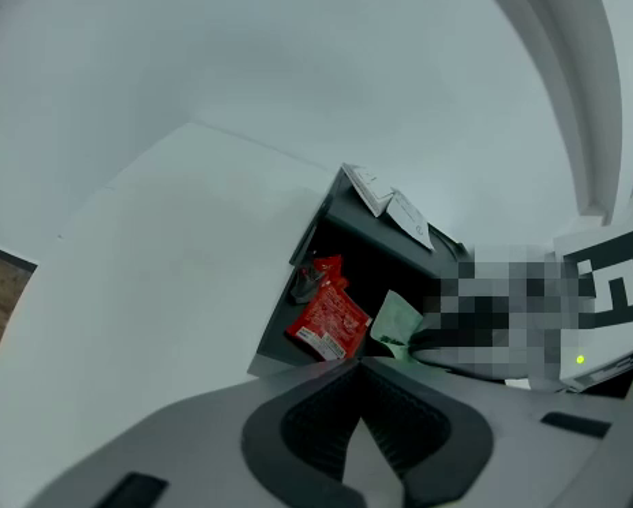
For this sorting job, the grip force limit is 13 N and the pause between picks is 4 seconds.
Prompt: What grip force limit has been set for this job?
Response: The grip force limit is 13 N.

Prompt: Measure the red packet @ (328, 318) to pixel (272, 224), straight line.
Response: roughly 0.139m

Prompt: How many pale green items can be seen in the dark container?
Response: One

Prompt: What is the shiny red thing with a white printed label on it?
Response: A red packet

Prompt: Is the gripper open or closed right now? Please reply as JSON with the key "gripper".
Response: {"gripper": "open"}

Prompt: Report the depth value at the red packet @ (328, 318).
Response: Its depth is about 0.175m.

